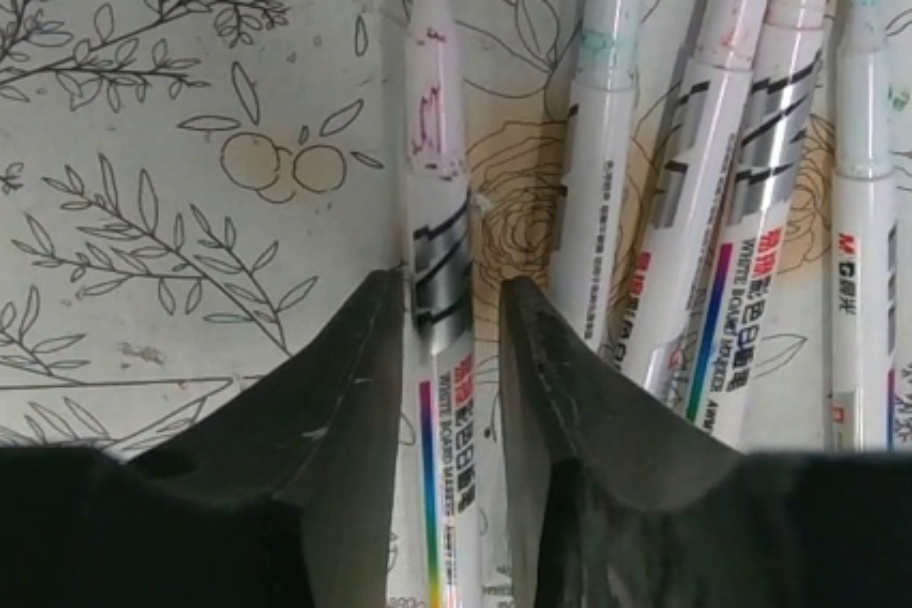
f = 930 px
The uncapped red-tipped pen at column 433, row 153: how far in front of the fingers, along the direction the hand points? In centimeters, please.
1.2 centimeters from the fingertips.
